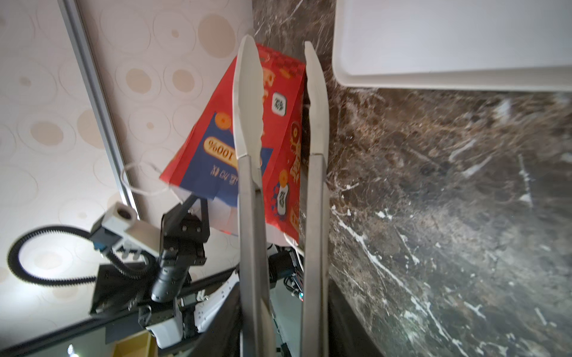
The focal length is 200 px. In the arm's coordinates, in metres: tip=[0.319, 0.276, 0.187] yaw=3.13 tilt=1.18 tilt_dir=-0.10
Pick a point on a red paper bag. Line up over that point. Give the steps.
Red paper bag: at (201, 169)
Where the gripper would land: (485, 210)
Error right in the image: about -0.174 m
Error up in the image: about 0.004 m
Image right, in the arm's axes = (cos(yaw), sin(yaw)) = (cos(3.13), sin(3.13)) = (-1.000, 0.012)
Image up, in the arm's axes = (-sin(yaw), cos(yaw)) = (-0.012, -1.000)
Move = error right * image right + error up * image up = -0.174 * (-1.000, 0.012) + 0.004 * (-0.012, -1.000) = (0.174, -0.006) m
Target = tip + move = (0.319, 0.276) + (0.174, -0.006) = (0.493, 0.270) m
Distance to move = sqrt(0.174^2 + (-0.006)^2) = 0.174 m
Lined up to begin with (within 0.02 m)? 0.174 >= 0.02, so no
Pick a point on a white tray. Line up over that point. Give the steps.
White tray: at (497, 45)
Where the gripper would land: (485, 210)
Error right in the image: about -0.023 m (measured in the arm's xy plane; from this camera angle, the point appears right of the landing spot)
Error up in the image: about 0.111 m
Image right, in the arm's axes = (cos(yaw), sin(yaw)) = (cos(3.13), sin(3.13)) = (-1.000, 0.012)
Image up, in the arm's axes = (-sin(yaw), cos(yaw)) = (-0.012, -1.000)
Move = error right * image right + error up * image up = -0.023 * (-1.000, 0.012) + 0.111 * (-0.012, -1.000) = (0.022, -0.111) m
Target = tip + move = (0.319, 0.276) + (0.022, -0.111) = (0.341, 0.165) m
Distance to move = sqrt(0.022^2 + (-0.111)^2) = 0.113 m
Lined up to begin with (within 0.02 m)? 0.113 >= 0.02, so no
